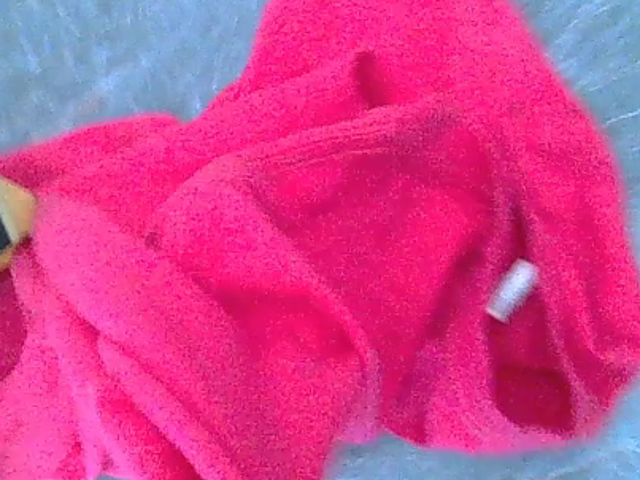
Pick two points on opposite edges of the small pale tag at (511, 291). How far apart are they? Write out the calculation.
Real size ~ 2.5 cm
Endpoints: (492, 315), (533, 264)
Apparent size = sqrt((533 - 492)**2 + (315 - 264)**2) = 65 px
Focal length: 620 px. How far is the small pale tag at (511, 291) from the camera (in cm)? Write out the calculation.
Depth = focal length * real size / apparent size = 620 * 2.5 / 65 = 23.8 cm
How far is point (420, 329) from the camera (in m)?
0.243
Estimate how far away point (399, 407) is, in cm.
24.9
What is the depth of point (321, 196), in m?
0.241
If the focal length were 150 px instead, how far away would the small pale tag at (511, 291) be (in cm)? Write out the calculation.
Depth = focal length * real size / apparent size = 150 * 2.5 / 65 = 5.8 cm
